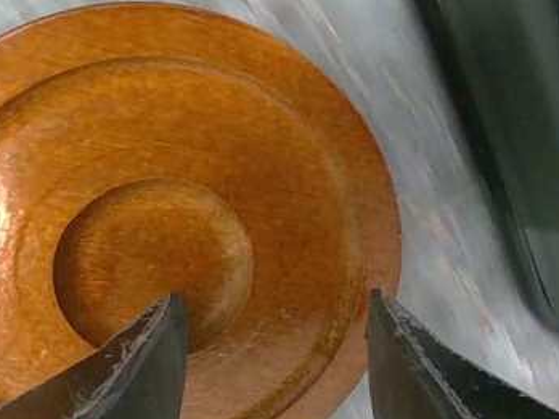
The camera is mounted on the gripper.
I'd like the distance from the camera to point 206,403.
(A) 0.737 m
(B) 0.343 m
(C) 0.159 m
C
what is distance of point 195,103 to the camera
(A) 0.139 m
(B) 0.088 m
A
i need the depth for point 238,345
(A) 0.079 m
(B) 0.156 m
B
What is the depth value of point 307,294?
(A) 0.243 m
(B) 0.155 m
B
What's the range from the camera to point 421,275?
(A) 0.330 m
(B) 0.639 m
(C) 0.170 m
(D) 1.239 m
C
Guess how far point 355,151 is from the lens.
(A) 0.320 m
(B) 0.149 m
B
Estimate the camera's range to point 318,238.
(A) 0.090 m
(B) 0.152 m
B
